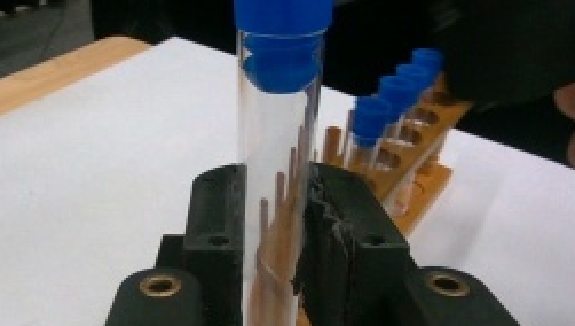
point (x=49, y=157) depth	375 millimetres
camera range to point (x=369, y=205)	91 millimetres
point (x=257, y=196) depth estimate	82 millimetres
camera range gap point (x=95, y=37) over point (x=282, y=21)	1454 millimetres
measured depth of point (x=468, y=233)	365 millimetres
